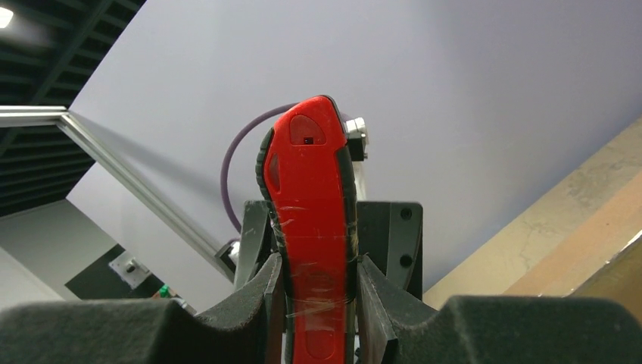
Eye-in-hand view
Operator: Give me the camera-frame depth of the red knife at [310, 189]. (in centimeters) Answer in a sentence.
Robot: The distance between the lens and the red knife at [310, 189] is 12.6 cm.
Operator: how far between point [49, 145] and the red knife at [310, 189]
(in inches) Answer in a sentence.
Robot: Measured in 3D, the distance from point [49, 145] to the red knife at [310, 189] is 162.5 in.
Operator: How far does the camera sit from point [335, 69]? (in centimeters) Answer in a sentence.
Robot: The camera is separated from point [335, 69] by 71.4 cm.
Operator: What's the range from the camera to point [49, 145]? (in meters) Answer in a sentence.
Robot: From the viewpoint of this photo, point [49, 145] is 3.200 m away.
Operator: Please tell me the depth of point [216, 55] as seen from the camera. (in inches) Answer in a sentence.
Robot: Point [216, 55] is at a depth of 28.8 in.
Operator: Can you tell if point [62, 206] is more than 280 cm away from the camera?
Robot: Yes.
